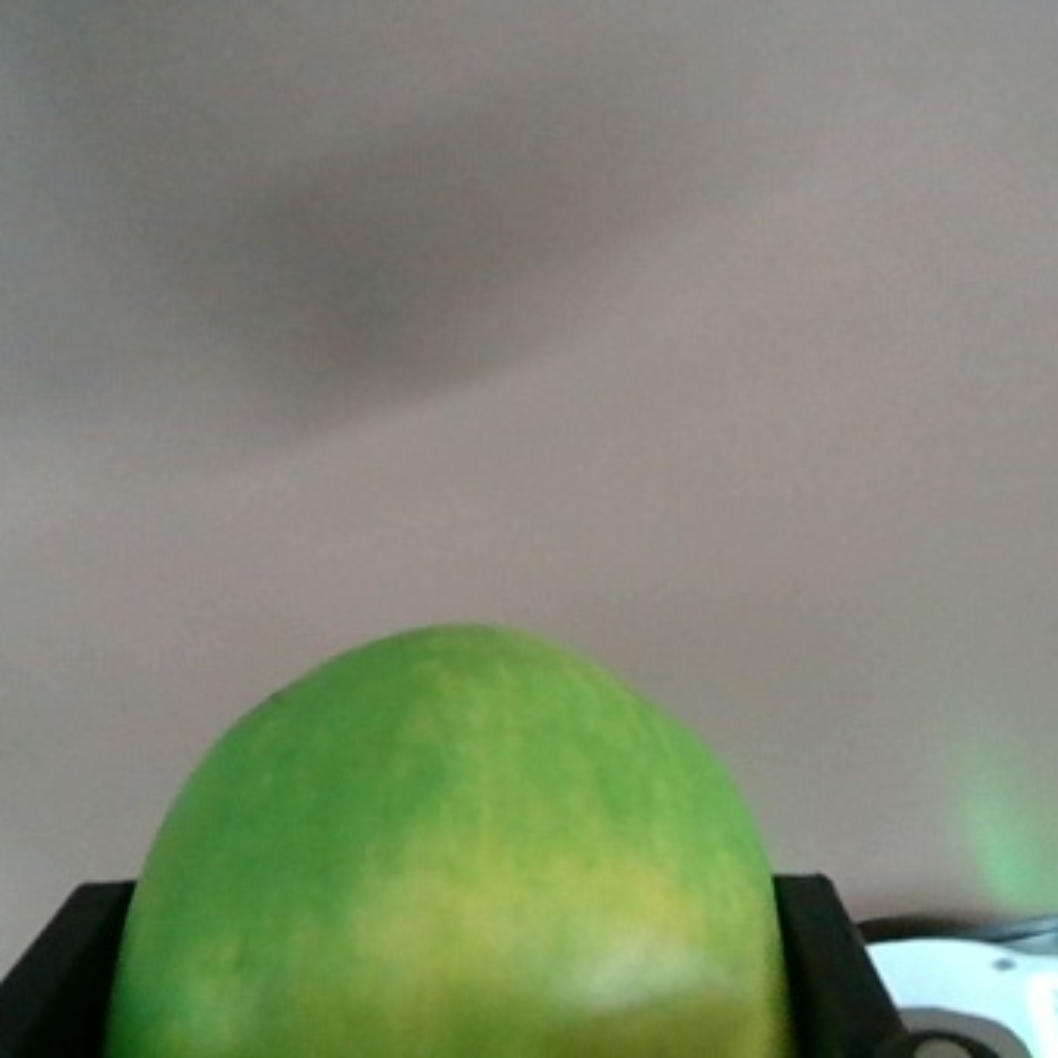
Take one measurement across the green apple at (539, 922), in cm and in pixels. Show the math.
Real size ≈ 6.7 cm
Endpoints: (129, 922), (775, 922)
Apparent size = 775 - 129 = 646 px
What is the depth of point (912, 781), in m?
0.51
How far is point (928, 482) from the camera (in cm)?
38.1
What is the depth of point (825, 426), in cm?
36.4
